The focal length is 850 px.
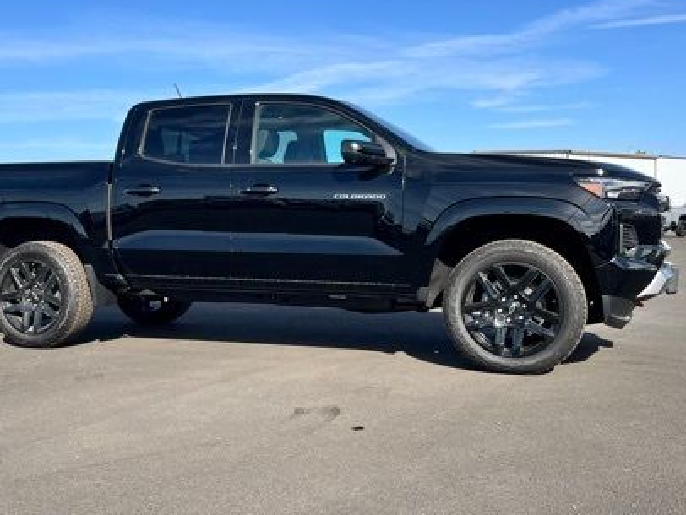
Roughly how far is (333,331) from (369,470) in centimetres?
408

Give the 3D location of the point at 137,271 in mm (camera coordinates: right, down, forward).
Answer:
(-1700, 112, 6900)

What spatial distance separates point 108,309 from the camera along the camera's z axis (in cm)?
971

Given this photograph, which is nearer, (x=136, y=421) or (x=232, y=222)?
(x=136, y=421)

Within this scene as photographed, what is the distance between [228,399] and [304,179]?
75.6 inches

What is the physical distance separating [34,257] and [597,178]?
4506mm

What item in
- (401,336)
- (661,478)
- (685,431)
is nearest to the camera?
(661,478)

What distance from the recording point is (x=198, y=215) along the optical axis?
665 centimetres

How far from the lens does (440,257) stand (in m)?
6.36

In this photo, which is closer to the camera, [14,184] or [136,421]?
[136,421]

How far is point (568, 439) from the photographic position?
4.45 m

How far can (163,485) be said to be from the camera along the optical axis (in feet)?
12.1

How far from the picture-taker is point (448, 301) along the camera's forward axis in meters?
6.12

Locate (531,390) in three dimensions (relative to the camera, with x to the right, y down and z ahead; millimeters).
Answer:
(1202, 855, 5534)

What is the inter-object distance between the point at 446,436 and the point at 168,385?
81.2 inches

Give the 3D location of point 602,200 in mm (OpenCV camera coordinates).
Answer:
(1761, -393, 5899)

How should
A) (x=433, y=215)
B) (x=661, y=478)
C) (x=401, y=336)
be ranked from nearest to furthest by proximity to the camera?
(x=661, y=478)
(x=433, y=215)
(x=401, y=336)

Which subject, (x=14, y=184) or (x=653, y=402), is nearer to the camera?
(x=653, y=402)

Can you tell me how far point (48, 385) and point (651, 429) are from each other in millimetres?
3755

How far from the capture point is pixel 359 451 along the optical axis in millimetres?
4191

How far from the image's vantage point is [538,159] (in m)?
5.94

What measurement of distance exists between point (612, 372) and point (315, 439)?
2.74 meters

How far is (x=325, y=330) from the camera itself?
26.5 feet
